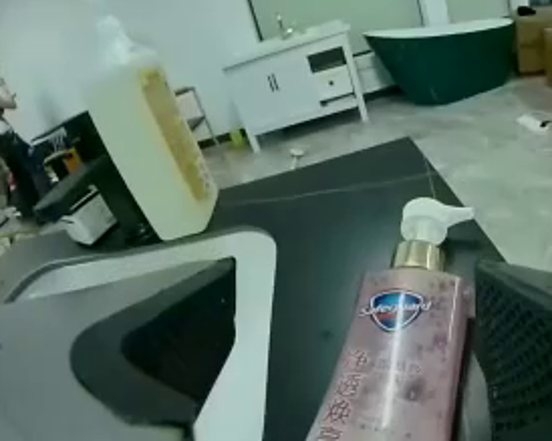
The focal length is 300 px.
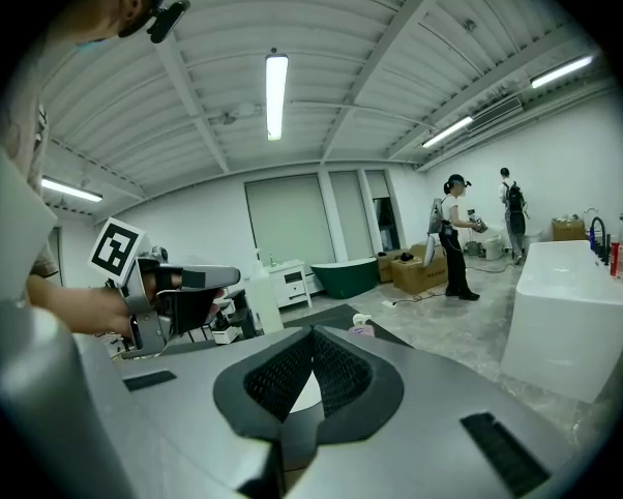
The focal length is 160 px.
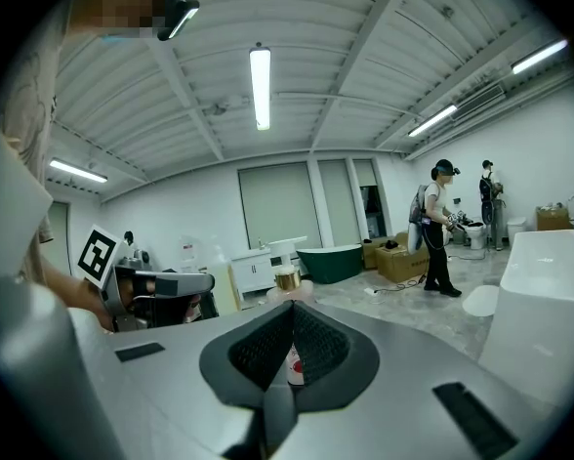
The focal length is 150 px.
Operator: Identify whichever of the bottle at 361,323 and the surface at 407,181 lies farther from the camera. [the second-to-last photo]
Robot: The surface at 407,181.
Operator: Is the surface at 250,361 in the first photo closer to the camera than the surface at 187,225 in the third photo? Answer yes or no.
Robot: Yes.
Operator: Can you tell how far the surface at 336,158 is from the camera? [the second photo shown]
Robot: 3050 mm.
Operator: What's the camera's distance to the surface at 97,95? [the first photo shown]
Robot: 289 mm.
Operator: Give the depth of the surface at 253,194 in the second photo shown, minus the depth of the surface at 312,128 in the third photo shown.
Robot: 476 mm.
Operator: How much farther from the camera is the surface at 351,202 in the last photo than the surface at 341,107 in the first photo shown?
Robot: 1158 mm.
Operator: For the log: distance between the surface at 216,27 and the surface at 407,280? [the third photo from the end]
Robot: 2877 mm.
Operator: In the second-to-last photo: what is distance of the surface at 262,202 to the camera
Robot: 3060 mm.
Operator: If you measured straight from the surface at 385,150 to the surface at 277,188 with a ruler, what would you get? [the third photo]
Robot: 2975 mm.
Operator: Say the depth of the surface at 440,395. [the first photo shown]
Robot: 130 mm.
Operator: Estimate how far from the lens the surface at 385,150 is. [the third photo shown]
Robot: 3112 mm.
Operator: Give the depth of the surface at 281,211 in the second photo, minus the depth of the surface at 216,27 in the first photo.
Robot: 749 mm.
